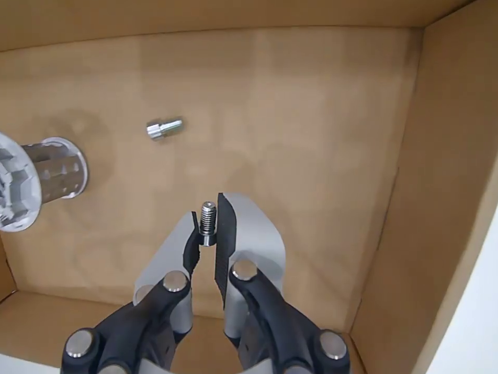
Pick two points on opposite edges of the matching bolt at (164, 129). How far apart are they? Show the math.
Real span ≈ 2.3 cm
Edges: (147, 131), (182, 127)
Apparent span = √((182 − 147)² + (131 − 127)²) = 35 px
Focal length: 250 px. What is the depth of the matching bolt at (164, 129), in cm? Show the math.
Depth = focal length × real span ÷ apparent span = 250 × 2.3 ÷ 35 = 16.4 cm
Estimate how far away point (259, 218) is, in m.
0.100
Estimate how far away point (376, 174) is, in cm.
15.4
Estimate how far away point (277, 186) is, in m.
0.170
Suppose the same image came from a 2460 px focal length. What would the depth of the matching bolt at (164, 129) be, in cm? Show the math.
Depth = focal length × real span ÷ apparent span = 2460 × 2.3 ÷ 35 = 161.7 cm
